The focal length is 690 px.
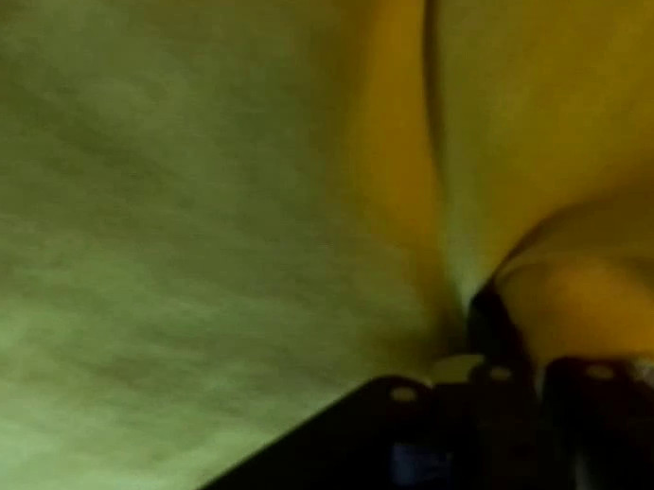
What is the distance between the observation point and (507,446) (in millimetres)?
96

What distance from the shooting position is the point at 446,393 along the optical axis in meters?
0.126

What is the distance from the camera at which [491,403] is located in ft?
0.375

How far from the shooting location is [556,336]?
138 mm

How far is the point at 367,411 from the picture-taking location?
0.373 feet

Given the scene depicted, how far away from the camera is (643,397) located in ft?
0.373

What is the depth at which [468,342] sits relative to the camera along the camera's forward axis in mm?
156
